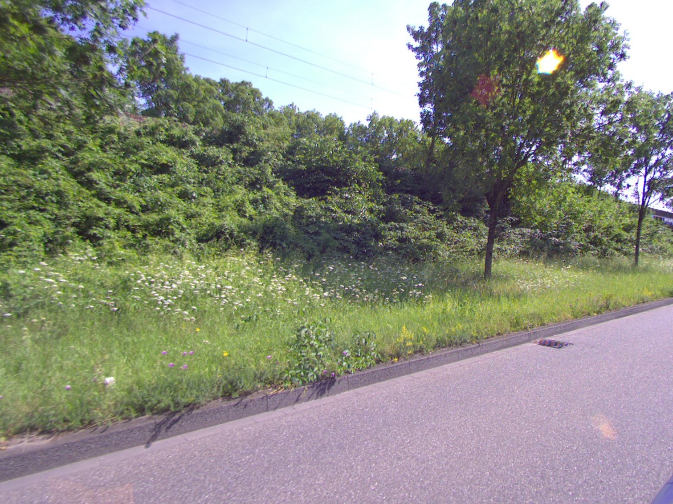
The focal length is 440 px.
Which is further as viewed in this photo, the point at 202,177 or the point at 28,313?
the point at 202,177

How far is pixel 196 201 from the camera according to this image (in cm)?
1322

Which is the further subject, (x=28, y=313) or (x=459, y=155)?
(x=459, y=155)

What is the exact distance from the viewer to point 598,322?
29.6ft

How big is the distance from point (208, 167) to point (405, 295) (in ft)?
29.4

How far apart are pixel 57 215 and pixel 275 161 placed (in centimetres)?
907

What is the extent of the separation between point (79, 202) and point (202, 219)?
8.97 feet

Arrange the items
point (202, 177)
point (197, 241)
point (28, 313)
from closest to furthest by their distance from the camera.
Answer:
point (28, 313), point (197, 241), point (202, 177)

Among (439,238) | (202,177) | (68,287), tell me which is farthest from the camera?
(439,238)

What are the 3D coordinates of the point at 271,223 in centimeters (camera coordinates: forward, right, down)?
(1166, -171, -72)

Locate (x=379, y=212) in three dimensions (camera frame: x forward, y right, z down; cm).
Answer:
(1778, 172, -152)

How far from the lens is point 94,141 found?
13118 millimetres

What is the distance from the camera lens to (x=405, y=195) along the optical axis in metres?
20.4

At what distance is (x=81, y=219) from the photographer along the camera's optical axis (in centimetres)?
1025

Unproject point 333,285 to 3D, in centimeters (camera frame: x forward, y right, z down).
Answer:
(928, -7, 68)

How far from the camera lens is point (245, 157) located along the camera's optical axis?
674 inches

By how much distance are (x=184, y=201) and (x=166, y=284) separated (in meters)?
5.06

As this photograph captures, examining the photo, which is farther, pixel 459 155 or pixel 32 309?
pixel 459 155

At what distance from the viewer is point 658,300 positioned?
11893 mm

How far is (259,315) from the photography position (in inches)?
256

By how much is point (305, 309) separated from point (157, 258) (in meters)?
3.87

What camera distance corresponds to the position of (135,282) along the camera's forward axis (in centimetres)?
698

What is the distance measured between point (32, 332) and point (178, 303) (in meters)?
1.77
